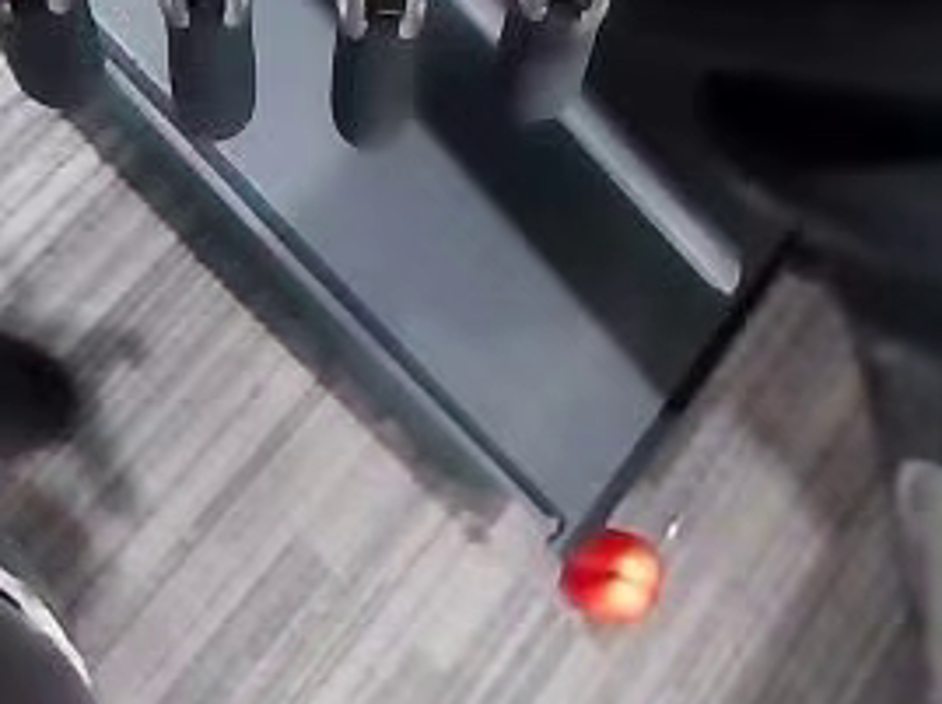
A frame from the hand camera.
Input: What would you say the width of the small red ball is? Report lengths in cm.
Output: 5.9
